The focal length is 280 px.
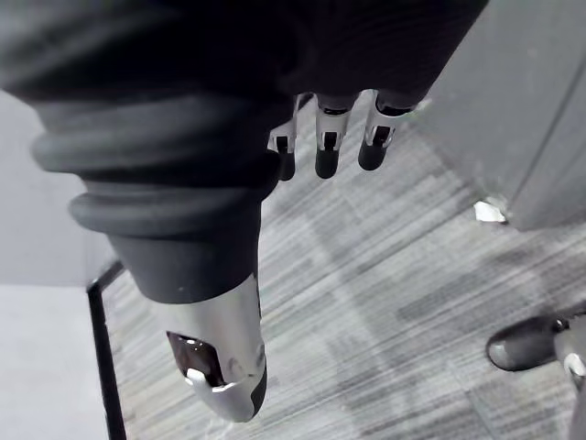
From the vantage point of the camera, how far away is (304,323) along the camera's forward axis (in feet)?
2.289

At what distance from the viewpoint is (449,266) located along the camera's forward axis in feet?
1.886

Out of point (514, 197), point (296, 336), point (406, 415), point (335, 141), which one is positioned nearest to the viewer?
point (335, 141)

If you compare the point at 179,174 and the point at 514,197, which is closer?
the point at 179,174

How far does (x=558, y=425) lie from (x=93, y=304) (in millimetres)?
1372

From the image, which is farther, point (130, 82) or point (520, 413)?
point (520, 413)

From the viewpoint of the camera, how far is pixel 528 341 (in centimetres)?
48.0

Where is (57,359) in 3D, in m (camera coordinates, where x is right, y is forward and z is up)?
(-0.742, 0.886, -0.423)

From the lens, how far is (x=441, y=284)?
573 millimetres

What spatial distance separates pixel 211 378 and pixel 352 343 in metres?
0.596

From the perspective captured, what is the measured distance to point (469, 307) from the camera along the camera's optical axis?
1.781ft

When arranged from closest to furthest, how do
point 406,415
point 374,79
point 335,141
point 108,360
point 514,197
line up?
point 374,79 < point 335,141 < point 514,197 < point 406,415 < point 108,360

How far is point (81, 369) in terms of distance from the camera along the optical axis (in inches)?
36.33

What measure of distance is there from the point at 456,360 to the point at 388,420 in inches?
7.22

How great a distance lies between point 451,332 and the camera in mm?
543

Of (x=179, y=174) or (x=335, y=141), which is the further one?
(x=335, y=141)

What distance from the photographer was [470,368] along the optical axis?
20.32 inches

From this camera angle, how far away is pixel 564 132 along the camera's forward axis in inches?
10.59

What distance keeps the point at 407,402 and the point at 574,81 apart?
574mm

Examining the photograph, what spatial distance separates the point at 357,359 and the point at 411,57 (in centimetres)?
66.2

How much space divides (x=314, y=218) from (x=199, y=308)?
0.693 meters

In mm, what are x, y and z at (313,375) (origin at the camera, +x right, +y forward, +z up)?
(66, 657, -347)

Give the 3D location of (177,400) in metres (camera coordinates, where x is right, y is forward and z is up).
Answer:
(-0.335, 0.849, -0.525)
